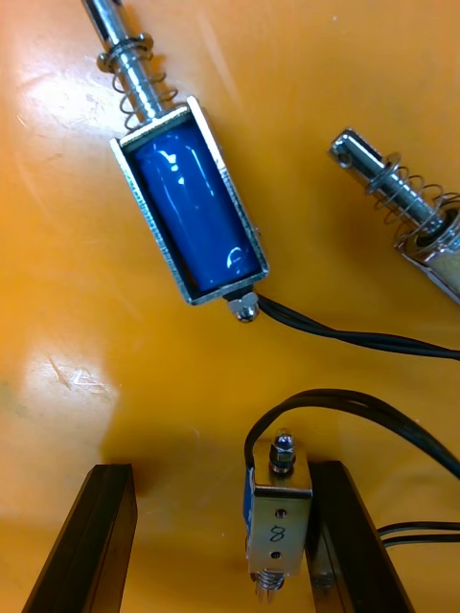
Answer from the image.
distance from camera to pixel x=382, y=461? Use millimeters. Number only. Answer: 96
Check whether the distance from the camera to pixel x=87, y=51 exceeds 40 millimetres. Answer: Yes.
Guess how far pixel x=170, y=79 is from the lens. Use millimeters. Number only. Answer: 67
